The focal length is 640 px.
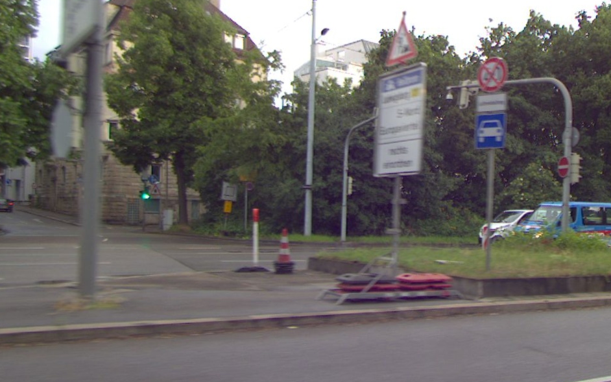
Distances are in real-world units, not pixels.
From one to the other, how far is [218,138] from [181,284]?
25233mm

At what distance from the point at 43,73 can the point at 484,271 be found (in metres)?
35.1

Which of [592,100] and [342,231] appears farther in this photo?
[592,100]

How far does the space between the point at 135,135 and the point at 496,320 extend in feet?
126

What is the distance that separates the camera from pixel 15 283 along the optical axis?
11929 mm

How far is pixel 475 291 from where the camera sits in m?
10.3

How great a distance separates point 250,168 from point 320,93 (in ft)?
19.7

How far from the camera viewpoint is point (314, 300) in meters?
9.34

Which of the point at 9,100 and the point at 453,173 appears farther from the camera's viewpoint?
the point at 453,173

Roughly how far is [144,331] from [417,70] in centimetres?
522

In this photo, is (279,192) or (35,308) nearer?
(35,308)

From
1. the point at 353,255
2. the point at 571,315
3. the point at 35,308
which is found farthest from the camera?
the point at 353,255

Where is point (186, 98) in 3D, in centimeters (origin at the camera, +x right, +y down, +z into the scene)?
(-769, -587, 4437)

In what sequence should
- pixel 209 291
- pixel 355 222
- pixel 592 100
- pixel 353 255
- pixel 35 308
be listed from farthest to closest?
pixel 592 100
pixel 355 222
pixel 353 255
pixel 209 291
pixel 35 308

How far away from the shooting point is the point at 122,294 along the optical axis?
9637 mm

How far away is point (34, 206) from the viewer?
74379 mm

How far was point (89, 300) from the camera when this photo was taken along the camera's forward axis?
876 centimetres

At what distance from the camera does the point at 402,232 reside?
113 feet

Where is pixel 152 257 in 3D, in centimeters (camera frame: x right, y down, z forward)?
(-425, 183, 1890)

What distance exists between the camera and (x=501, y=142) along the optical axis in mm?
10867

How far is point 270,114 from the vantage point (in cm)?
3493

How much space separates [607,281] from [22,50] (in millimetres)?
37172

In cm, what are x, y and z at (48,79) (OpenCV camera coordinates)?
(-1433, -604, 3923)
